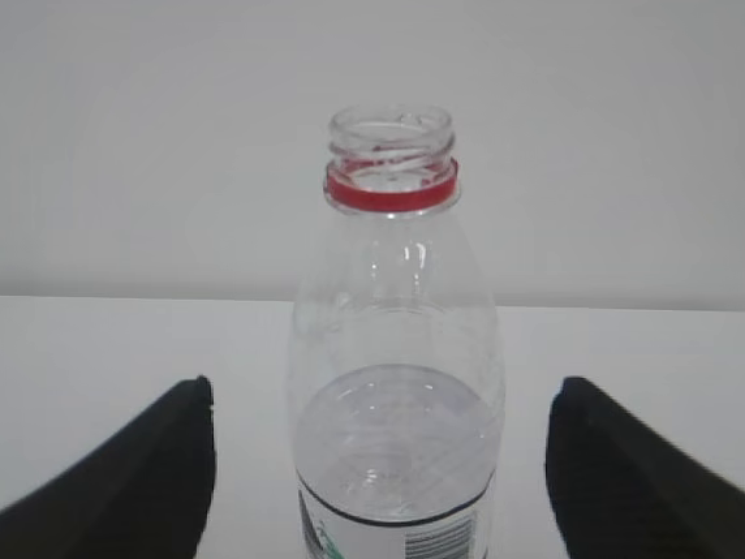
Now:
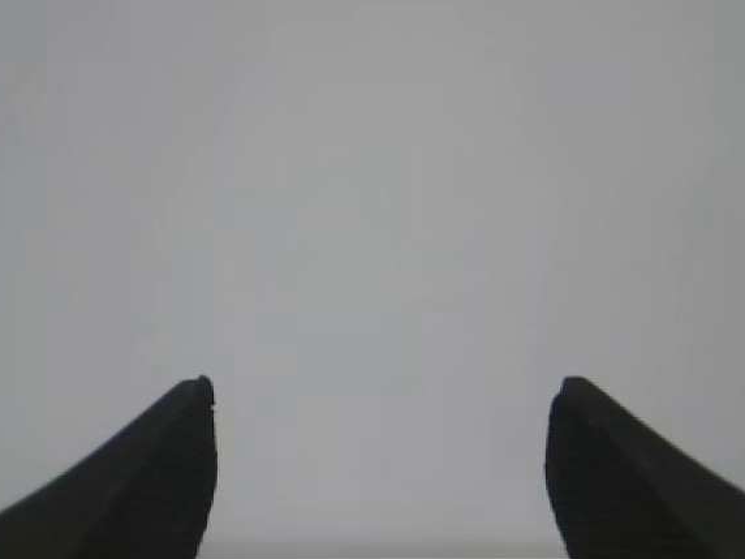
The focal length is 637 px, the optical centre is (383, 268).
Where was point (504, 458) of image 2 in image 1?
[550, 218]
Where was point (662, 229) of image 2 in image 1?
out of view
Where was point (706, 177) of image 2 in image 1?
out of view
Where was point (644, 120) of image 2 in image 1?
out of view
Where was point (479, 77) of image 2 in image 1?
out of view
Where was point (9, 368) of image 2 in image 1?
[13, 98]
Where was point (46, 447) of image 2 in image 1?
[60, 194]
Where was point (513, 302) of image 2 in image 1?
[578, 23]
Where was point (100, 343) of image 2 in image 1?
[108, 69]
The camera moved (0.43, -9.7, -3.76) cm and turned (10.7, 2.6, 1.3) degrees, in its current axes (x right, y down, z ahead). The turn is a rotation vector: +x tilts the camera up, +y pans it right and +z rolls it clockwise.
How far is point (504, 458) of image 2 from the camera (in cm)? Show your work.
In image 1: (550, 218)
Lens distortion: small
With the camera's turn undone = (550, 218) rotated by (-10.7, -2.6, -1.3) degrees = (520, 334)
Parallax in y = 334 - 458 = -124 px
Pixels from centre = 334 - 268 = 66 px
Depth = (focal length · move down - pixels from centre · move ahead) / parallax = (637 · (-9.7) - 66 · (-3.76)) / (-124) = (-6178.9 - (-248.16)) / (-124) = -5930.74 / (-124) = 47.8 cm
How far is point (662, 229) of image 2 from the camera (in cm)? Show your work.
In image 1: out of view, so can't triangulate
Depth ≈ 42.9 cm
